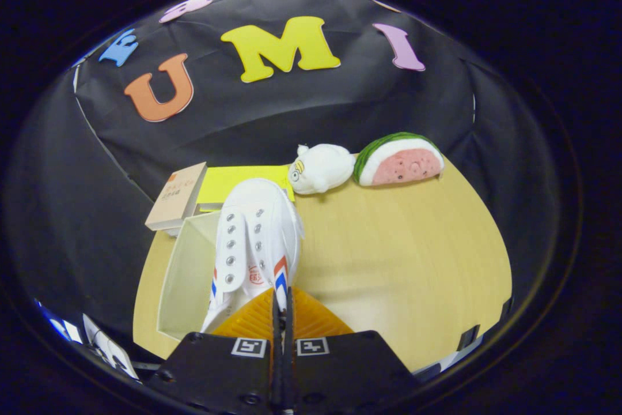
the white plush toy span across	180 millimetres
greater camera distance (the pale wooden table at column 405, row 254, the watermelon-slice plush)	The watermelon-slice plush
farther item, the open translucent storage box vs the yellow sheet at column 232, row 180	The yellow sheet
